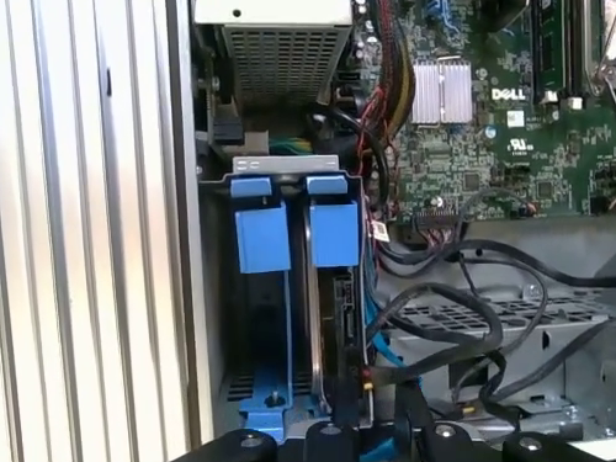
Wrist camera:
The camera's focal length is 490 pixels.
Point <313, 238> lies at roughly 205 mm from the camera.
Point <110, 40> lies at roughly 347 mm from the camera.
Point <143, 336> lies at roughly 348 mm from the camera.
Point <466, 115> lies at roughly 344 mm from the camera.
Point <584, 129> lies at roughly 361 mm from the camera.
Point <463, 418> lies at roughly 254 mm from the camera.
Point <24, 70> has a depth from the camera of 340 mm.
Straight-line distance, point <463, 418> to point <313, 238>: 136 mm.
